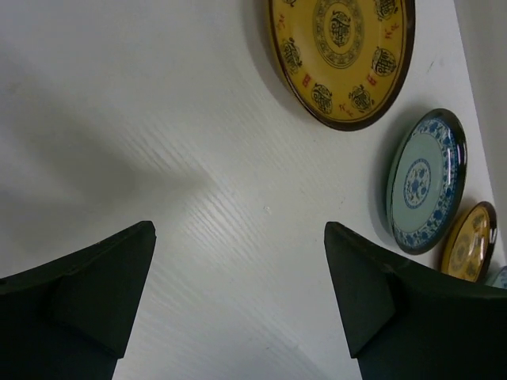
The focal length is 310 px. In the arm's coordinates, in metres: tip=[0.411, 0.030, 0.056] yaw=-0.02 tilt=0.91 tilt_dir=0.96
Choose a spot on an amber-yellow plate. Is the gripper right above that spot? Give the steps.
Amber-yellow plate: at (472, 237)
Going straight down, the gripper lands at: (199, 209)
Error right in the image ≈ 0.418 m
Error up in the image ≈ -0.100 m
Image right, in the arm's axes = (cos(yaw), sin(yaw)) = (cos(-0.02), sin(-0.02)) = (1.000, -0.020)
Image up, in the arm's axes = (-sin(yaw), cos(yaw)) = (0.020, 1.000)
Move = error right * image right + error up * image up = 0.418 * (1.000, -0.020) + (-0.100) * (0.020, 1.000) = (0.416, -0.108) m
Target = tip + move = (0.411, 0.030) + (0.416, -0.108) = (0.827, -0.078) m
Length of the move = sqrt(0.416^2 + (-0.108)^2) = 0.430 m
Lined up (within 0.02 m)? 0.430 >= 0.02, so no
